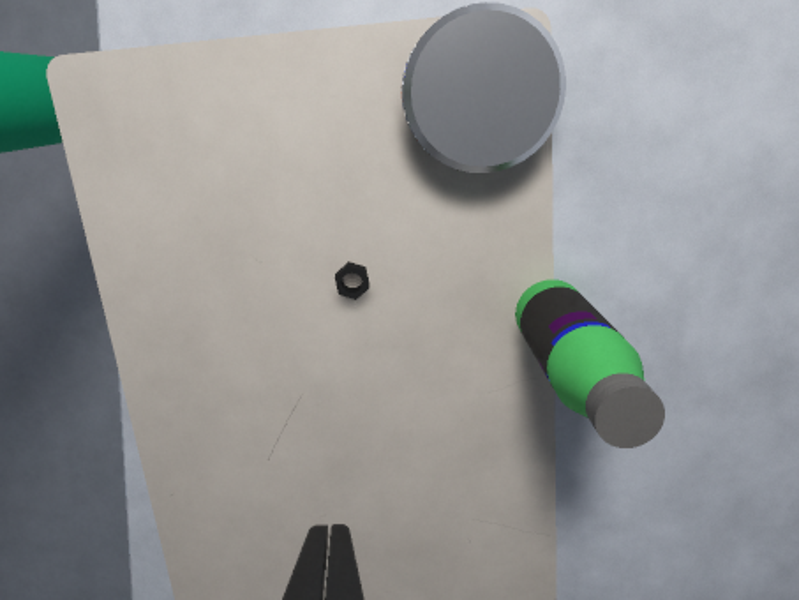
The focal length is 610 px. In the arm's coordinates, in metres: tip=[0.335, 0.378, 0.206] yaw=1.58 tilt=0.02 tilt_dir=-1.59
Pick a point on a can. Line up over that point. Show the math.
Can: at (484, 87)
Where the gripper would land: (360, 270)
Gap right in the picture ≈ 0.068 m
Gap up in the picture ≈ 0.103 m
Picture right, in the arm's axes = (cos(yaw), sin(yaw)) = (cos(1.58), sin(1.58)) = (-0.009, 1.000)
Picture up, in the arm's axes = (-sin(yaw), cos(yaw)) = (-1.000, -0.009)
Move = gap right · picture right + gap up · picture up = 0.068 · (-0.009, 1.000) + 0.103 · (-1.000, -0.009) = (-0.104, 0.067) m
New position = tip + move = (0.335, 0.378) + (-0.104, 0.067) = (0.231, 0.445) m
Length of the move = √((-0.104)² + 0.067²) = 0.124 m
Lined up already (within 0.02 m)? 0.124 ≥ 0.02, so no
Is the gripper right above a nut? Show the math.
Nut: at (344, 288)
Where the gripper would land: (360, 270)
Gap right in the picture ≈ -0.010 m
Gap up in the picture ≈ -0.013 m
Picture right, in the arm's axes = (cos(yaw), sin(yaw)) = (cos(1.58), sin(1.58)) = (-0.009, 1.000)
Picture up, in the arm's axes = (-sin(yaw), cos(yaw)) = (-1.000, -0.009)
Move = gap right · picture right + gap up · picture up = -0.010 · (-0.009, 1.000) + (-0.013) · (-1.000, -0.009) = (0.013, -0.010) m
New position = tip + move = (0.335, 0.378) + (0.013, -0.010) = (0.348, 0.368) m
Length of the move = √(0.013² + (-0.010)²) = 0.016 m
Lined up (within 0.02 m)? 0.016 < 0.02, so yes
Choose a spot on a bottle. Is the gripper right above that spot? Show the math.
Bottle: at (589, 364)
Where the gripper would land: (360, 270)
Gap right in the picture ≈ 0.109 m
Gap up in the picture ≈ -0.020 m
Picture right, in the arm's axes = (cos(yaw), sin(yaw)) = (cos(1.58), sin(1.58)) = (-0.009, 1.000)
Picture up, in the arm's axes = (-sin(yaw), cos(yaw)) = (-1.000, -0.009)
Move = gap right · picture right + gap up · picture up = 0.109 · (-0.009, 1.000) + (-0.020) · (-1.000, -0.009) = (0.019, 0.109) m
New position = tip + move = (0.335, 0.378) + (0.019, 0.109) = (0.354, 0.487) m
Length of the move = √(0.019² + 0.109²) = 0.111 m
Lined up (within 0.02 m)? 0.111 ≥ 0.02, so no
